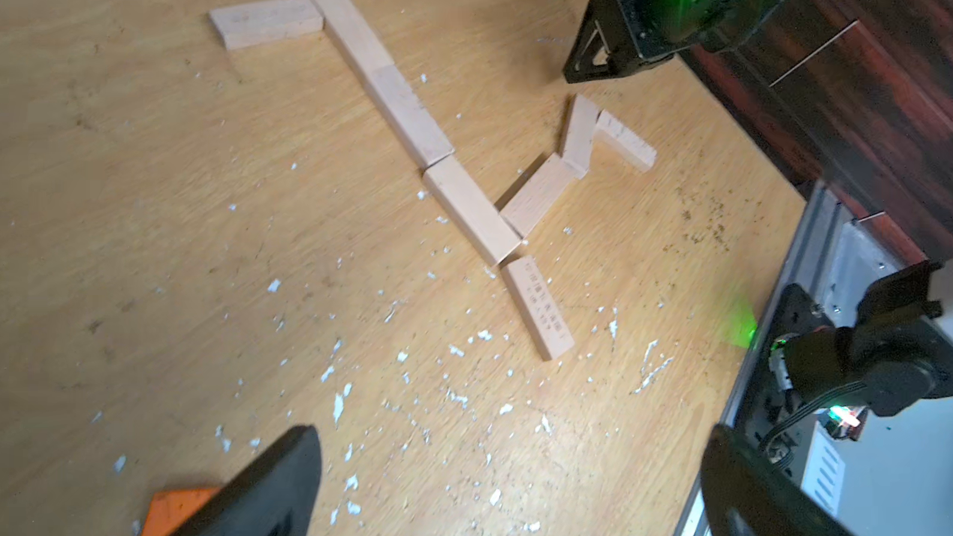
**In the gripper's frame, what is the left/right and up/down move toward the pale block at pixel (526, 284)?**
1.9 centimetres right and 9.9 centimetres down

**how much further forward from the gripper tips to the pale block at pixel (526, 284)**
approximately 19.9 centimetres

